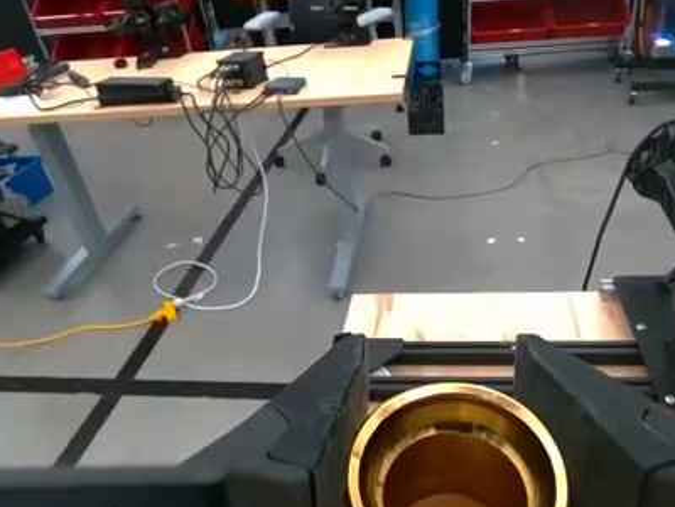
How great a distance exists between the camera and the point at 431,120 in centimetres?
189.6

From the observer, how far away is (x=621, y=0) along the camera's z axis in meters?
3.979

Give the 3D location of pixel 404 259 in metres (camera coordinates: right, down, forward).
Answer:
(0.290, 0.026, 2.325)

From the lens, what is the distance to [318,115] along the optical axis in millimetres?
3836

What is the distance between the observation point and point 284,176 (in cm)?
315.4

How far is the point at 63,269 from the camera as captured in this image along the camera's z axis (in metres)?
2.503

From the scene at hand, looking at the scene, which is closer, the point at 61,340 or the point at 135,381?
the point at 135,381

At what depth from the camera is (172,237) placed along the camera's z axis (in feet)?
8.978

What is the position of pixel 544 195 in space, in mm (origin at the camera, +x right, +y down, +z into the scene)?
(1033, -291, 2639)

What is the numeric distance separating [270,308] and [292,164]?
52.21 inches

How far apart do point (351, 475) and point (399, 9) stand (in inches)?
160.81

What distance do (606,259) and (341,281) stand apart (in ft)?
3.550

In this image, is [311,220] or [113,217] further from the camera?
[113,217]

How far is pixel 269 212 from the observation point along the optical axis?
2.835m

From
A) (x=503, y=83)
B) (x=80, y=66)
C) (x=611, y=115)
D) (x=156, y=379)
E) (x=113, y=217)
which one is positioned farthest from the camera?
(x=503, y=83)

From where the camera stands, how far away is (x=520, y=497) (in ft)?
0.278

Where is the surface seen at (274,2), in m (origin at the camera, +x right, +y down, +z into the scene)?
(-0.442, -1.799, 4.031)

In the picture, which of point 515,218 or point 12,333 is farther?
point 515,218

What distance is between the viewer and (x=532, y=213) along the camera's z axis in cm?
249.9

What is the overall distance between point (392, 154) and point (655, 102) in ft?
6.145

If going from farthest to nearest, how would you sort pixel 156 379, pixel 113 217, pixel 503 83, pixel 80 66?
pixel 503 83 > pixel 113 217 > pixel 80 66 > pixel 156 379

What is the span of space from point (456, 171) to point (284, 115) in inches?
56.01

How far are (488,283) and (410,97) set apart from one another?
0.770m
